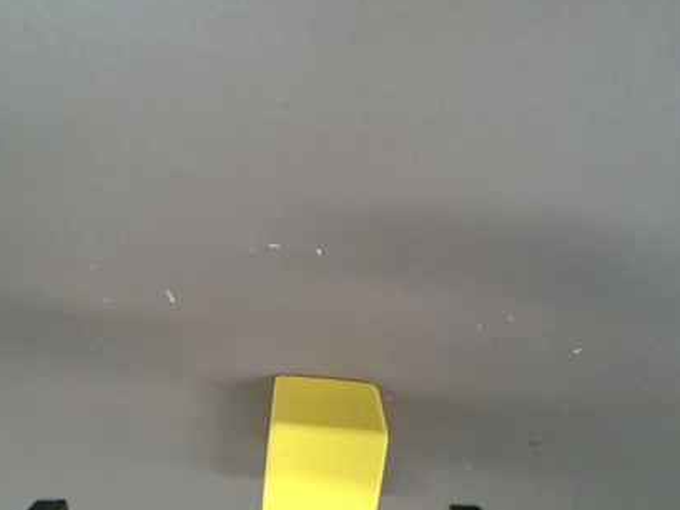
measured depth of the block located at column 328, row 452: 26.5 cm
spatial distance the block located at column 328, row 452 to the spot at column 419, row 240: 10.1 cm
closer: the spot at column 298, row 45 or the spot at column 401, row 477: the spot at column 298, row 45
viewer distance to the spot at column 363, row 278: 29.5 cm
point-to-point distance the spot at column 602, row 472–the spot at column 451, row 9: 23.5 cm
the spot at column 602, row 472 depth (from camera): 32.7 cm
